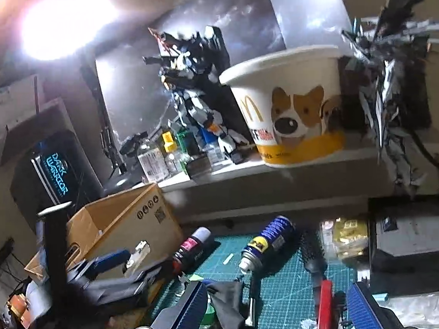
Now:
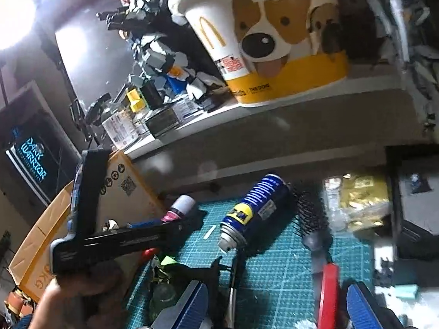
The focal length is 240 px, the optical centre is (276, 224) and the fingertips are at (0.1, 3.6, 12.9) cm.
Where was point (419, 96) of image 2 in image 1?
[391, 163]
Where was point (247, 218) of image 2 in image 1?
[264, 248]
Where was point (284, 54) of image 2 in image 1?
[302, 134]
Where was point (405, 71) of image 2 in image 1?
[382, 147]
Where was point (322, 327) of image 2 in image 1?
[321, 321]
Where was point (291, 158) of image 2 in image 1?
[295, 205]
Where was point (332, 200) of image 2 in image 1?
[326, 237]
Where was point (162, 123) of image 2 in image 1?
[198, 167]
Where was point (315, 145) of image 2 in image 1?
[315, 195]
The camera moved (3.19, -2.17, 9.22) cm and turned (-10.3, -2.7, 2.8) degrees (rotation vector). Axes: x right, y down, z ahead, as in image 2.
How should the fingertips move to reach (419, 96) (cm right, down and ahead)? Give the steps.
Match in image 1: (391, 163)
Lens distortion: too large to triangulate
Estimated depth ≈ 16.1 cm
Right of the camera ≈ 12.7 cm
Down from the camera ≈ -11.2 cm
From the fingertips = (right, down, depth) - fingertips = (12.7, -11.2, 16.1) - (0.1, 3.6, 12.9) = (12.6, -14.8, 3.2) cm
Would the fingertips close on that exact spot? no
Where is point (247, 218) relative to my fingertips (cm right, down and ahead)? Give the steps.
Match in image 1: (264, 248)
Lens distortion: small
Corrected for the turn = (264, 248) rotated by (10.3, 2.7, -2.8) degrees = (275, 205)
Parallax in x = 275 - 247 = 28 px
Pixels from centre = 275 - 276 = -1 px
Depth = (focal length * move right - pixels from centre * move ahead) / parallax = (240 * 3.19 - (-1) * 9.22) / 28 = (765.6 - (-9.22)) / 28 = 774.82 / 28 = 27.7 cm
Right of the camera = (x - centre x) * depth / focal length = (247 - 276) * 27.7 / 240 = -3.3 cm
Down from the camera = (y - centre y) * depth / focal length = (218 - 224) * 27.7 / 240 = -0.7 cm
From the fingertips = (right, down, depth) - fingertips = (-3.3, -0.7, 27.7) - (0.1, 3.6, 12.9) = (-3.4, -4.3, 14.8) cm
Would the fingertips close on that exact spot? no
